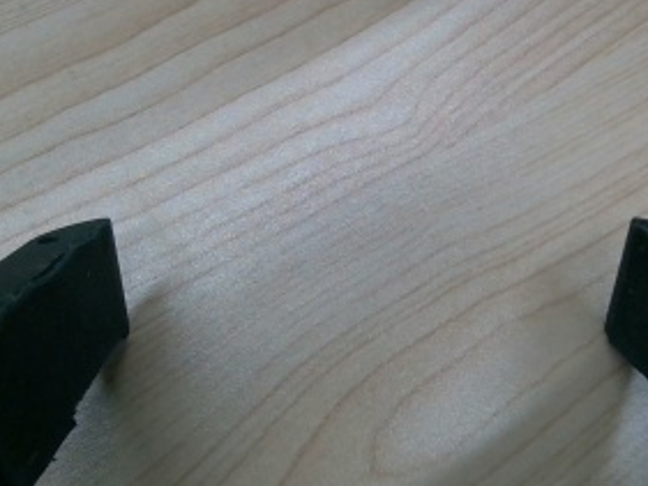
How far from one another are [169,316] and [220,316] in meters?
0.010

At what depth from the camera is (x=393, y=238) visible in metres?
0.106

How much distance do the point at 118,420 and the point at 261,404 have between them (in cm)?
2.7

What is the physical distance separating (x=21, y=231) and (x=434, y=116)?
0.095 meters

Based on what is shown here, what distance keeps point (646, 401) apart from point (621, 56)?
3.30 inches

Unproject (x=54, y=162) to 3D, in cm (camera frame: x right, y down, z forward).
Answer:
(-6.1, -1.8, 11.4)

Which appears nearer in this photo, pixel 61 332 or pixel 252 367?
pixel 61 332

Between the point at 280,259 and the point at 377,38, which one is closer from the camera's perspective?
the point at 280,259

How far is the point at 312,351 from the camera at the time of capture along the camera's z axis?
0.319 ft

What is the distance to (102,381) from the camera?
0.095 m

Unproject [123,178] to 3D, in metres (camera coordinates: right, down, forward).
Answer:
(-0.045, -0.014, 0.112)

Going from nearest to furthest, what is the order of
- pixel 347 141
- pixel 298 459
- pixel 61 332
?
pixel 61 332
pixel 298 459
pixel 347 141

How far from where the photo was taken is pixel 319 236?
10.6cm

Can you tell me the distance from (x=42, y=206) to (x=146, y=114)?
1.22 inches

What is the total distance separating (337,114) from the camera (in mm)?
118

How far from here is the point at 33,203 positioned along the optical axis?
0.360ft

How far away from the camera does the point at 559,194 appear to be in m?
0.109

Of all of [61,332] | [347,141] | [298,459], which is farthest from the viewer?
[347,141]

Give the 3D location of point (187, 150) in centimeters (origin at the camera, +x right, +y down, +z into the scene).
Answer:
(-3.1, -2.1, 11.4)

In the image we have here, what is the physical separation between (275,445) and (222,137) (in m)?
0.068

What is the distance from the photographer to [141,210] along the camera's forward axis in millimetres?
109

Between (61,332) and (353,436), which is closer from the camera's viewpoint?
(61,332)

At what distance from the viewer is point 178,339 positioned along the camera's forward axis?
0.098 meters
